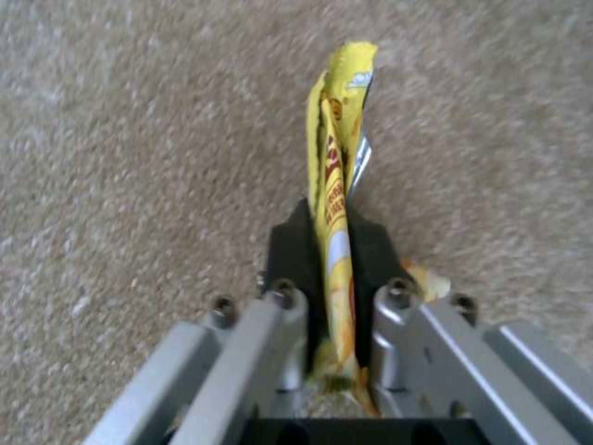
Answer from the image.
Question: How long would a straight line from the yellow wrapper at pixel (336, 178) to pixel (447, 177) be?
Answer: about 2.7 inches

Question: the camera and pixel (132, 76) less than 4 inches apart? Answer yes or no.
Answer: no

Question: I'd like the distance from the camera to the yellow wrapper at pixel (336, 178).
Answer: about 4.3 inches

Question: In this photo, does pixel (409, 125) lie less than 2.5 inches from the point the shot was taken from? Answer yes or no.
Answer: no

